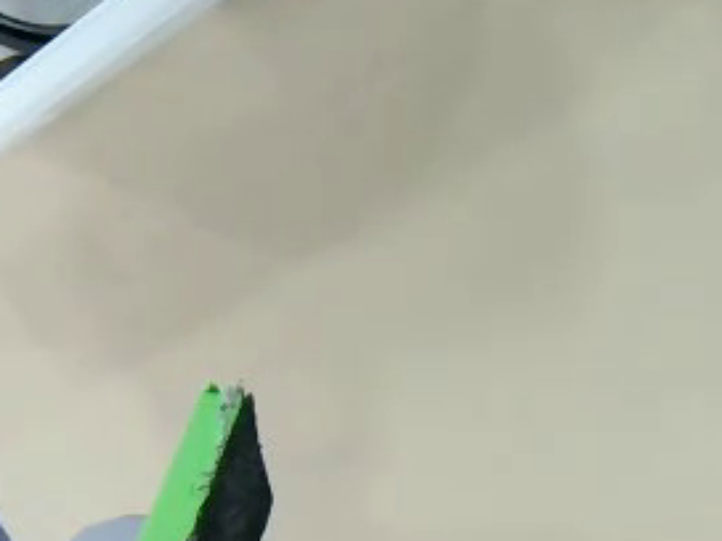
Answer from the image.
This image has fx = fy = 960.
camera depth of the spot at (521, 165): 36.9 cm
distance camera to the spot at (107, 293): 41.7 cm
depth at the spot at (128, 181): 40.5 cm
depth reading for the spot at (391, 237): 38.5 cm
